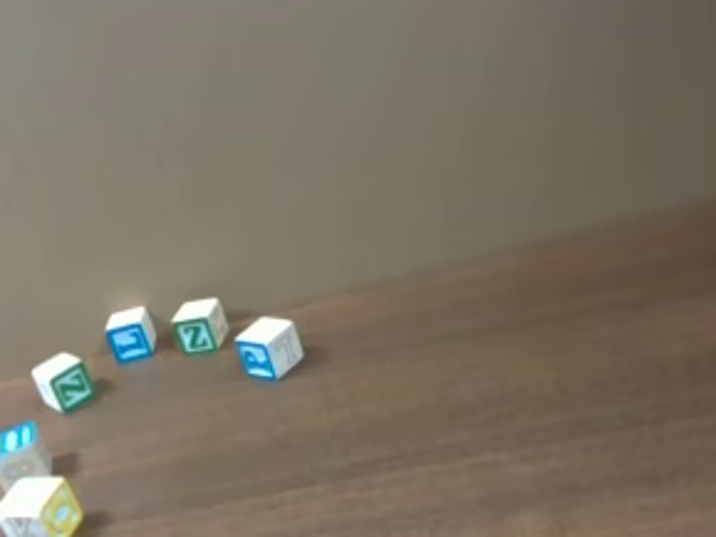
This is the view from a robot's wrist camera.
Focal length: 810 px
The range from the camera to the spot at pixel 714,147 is 0.619 meters.
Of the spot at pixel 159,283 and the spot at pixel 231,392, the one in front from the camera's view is the spot at pixel 231,392.
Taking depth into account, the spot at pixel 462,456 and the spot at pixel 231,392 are 0.182 meters apart.
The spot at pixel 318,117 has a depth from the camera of 0.588 meters.
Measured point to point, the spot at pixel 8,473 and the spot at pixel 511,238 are 0.398 meters apart.
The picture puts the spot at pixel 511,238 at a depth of 0.633 meters.
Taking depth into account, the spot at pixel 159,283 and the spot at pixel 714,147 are 0.423 meters apart.
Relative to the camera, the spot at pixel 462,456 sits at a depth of 0.412 meters.
